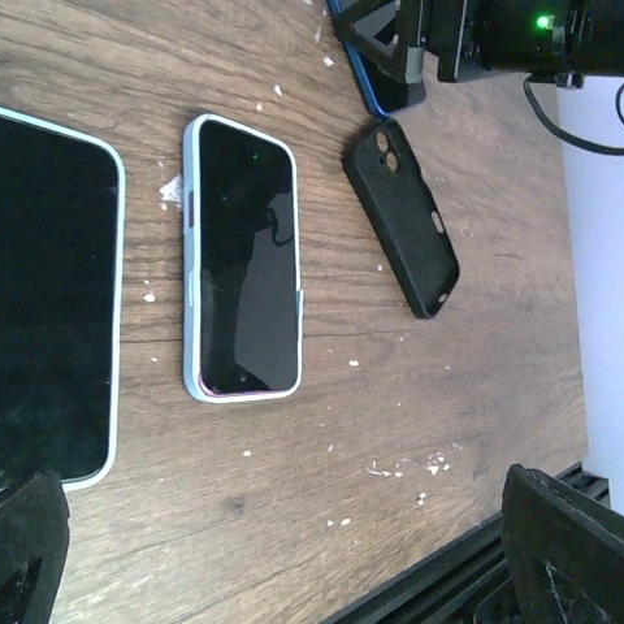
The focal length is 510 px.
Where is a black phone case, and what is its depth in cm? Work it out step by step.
Position in the image: (398, 202)
Edge pixels: (364, 131), (445, 300)
Span in pixels = √((445 - 364)² + (300 - 131)²) = 187 px
Real span ≈ 15.6 cm
Depth = focal length · real span / span in pixels = 510 · 15.6 / 187 = 42.5 cm
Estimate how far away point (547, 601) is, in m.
0.080
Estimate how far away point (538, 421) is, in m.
0.563
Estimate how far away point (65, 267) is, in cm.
21.2
